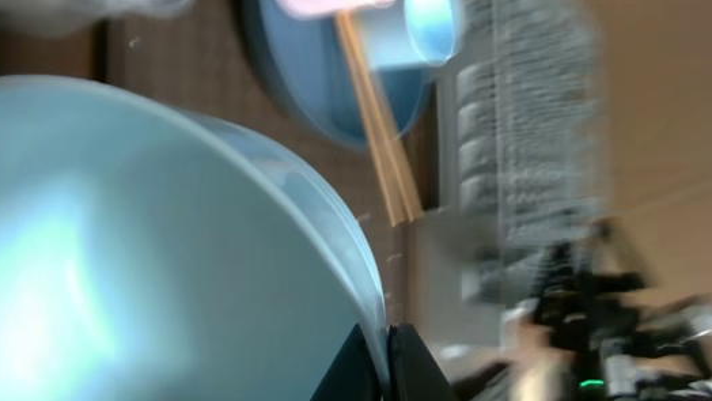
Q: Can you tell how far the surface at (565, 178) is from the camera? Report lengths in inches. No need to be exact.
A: 32 inches or so.
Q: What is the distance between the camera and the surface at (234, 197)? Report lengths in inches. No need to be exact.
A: Roughly 5 inches from the viewpoint.
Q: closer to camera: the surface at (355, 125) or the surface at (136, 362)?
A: The surface at (136, 362), it seems.
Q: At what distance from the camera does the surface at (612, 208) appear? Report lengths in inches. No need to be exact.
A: That's 36 inches.
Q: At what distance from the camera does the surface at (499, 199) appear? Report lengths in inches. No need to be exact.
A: About 18 inches.
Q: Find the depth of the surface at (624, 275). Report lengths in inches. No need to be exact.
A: About 16 inches.
